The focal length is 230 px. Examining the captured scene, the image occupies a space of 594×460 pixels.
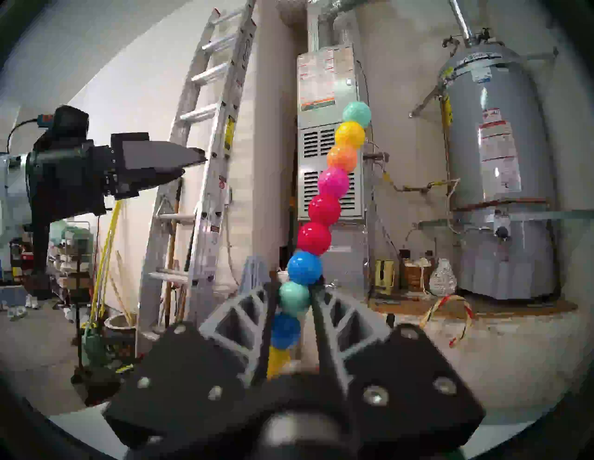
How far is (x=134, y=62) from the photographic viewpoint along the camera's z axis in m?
1.94

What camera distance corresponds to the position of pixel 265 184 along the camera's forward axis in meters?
1.48

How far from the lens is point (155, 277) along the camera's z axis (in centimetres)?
105.6

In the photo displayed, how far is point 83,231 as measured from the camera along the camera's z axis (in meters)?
2.00

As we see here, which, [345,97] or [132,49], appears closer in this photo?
[345,97]

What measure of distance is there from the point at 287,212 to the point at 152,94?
1.57 meters

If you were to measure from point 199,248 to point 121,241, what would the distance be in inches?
55.70

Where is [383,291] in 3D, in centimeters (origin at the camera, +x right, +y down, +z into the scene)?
(51.5, 38.1, 125.6)

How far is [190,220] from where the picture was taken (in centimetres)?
110.3

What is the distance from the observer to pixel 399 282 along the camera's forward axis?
134.6cm

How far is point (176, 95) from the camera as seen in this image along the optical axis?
162.2cm

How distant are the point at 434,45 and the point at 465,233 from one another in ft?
5.52

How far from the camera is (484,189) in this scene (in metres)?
1.04

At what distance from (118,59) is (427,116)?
3.37 metres

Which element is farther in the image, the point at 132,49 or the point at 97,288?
the point at 132,49

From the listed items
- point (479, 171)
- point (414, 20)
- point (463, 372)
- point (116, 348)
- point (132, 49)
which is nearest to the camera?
point (463, 372)

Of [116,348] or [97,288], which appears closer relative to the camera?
[116,348]

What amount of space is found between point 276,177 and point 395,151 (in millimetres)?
983

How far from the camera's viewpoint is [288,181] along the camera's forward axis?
182.0 cm

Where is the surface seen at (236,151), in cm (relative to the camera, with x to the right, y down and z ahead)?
(-35.7, -45.9, 138.2)

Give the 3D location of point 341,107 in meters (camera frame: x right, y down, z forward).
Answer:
(0.257, -0.625, 1.158)

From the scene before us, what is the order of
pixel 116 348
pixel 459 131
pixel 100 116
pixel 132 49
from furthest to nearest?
pixel 100 116 → pixel 132 49 → pixel 116 348 → pixel 459 131

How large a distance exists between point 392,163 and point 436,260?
846 mm
